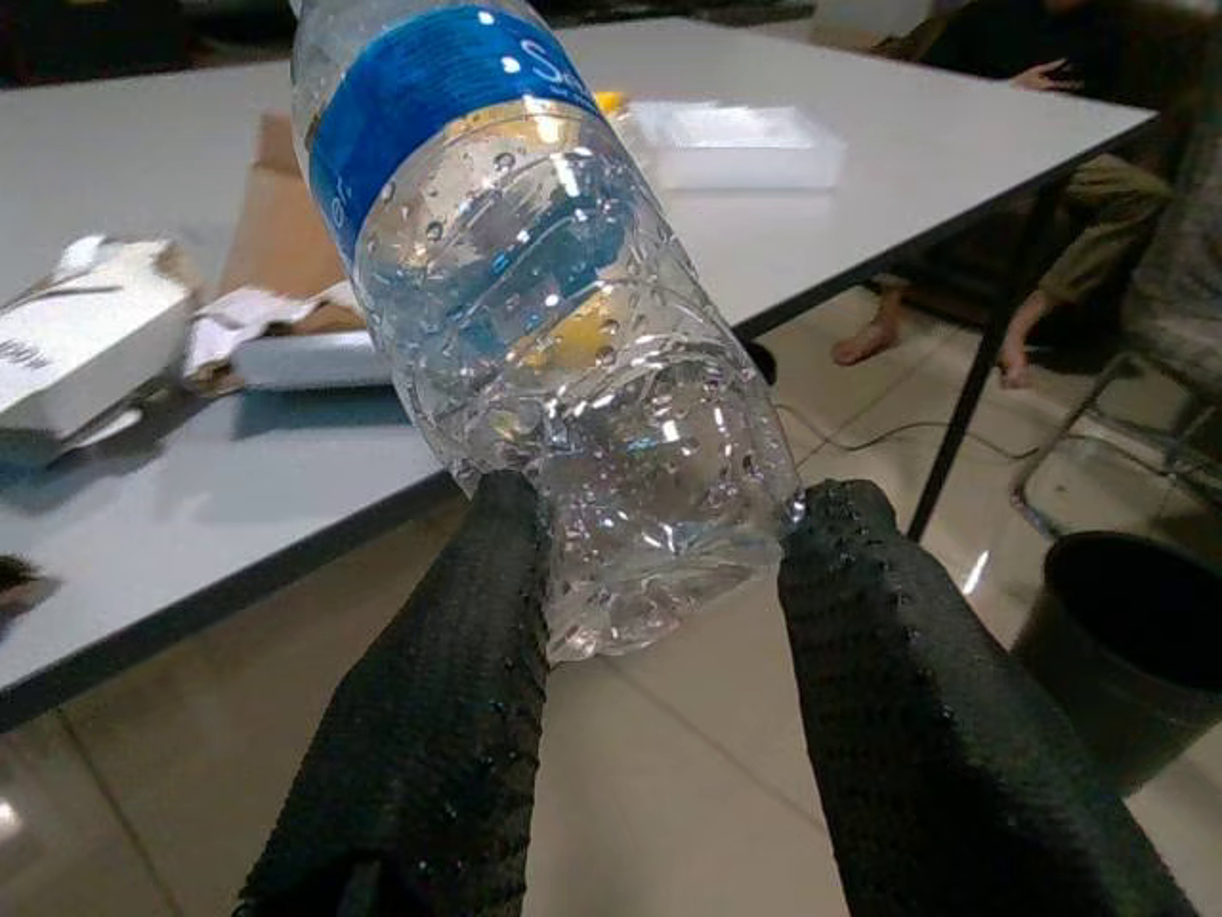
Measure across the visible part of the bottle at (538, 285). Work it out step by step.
Real size ≈ 5.0 cm
Edges: (394, 370), (662, 214)
Size in the image = √((662 - 394)² + (370 - 214)²) = 310 px
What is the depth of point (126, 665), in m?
0.225
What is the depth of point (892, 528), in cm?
8.9
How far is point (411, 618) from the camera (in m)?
0.071
